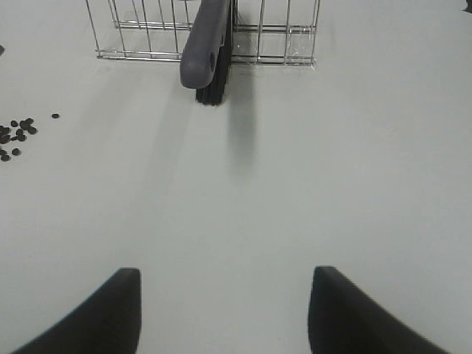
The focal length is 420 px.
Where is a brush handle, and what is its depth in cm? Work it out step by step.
Pixel: (208, 33)
Edge pixels: (189, 37), (219, 47)
Size in pixels = sqrt((219 - 189)**2 + (47 - 37)**2) = 32 px
Real size ~ 2.8 cm
Depth = focal length * real size / size in pixels = 420 * 2.8 / 32 = 36.8 cm
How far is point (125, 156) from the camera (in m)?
0.47
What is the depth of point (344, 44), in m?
0.60
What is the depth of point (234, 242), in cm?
39.4
